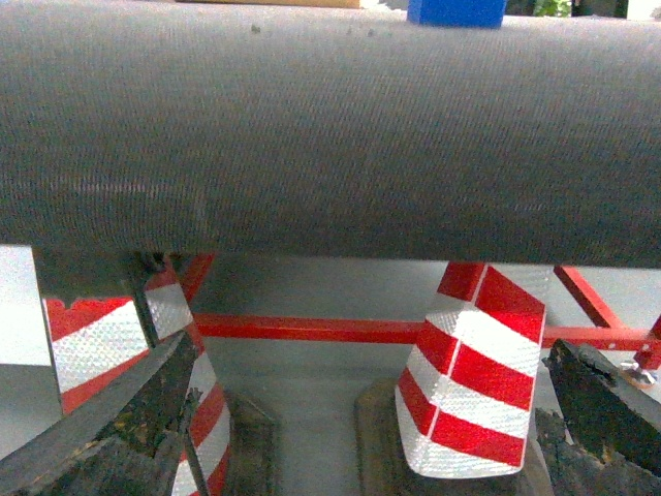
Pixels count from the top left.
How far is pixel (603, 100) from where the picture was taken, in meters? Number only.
0.131

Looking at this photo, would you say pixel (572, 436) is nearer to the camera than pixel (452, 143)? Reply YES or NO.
YES.

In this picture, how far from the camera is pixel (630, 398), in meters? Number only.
0.077

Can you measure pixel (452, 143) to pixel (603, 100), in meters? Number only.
0.051

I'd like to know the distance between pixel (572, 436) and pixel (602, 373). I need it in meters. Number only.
0.016

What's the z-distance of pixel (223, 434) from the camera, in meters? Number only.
0.702

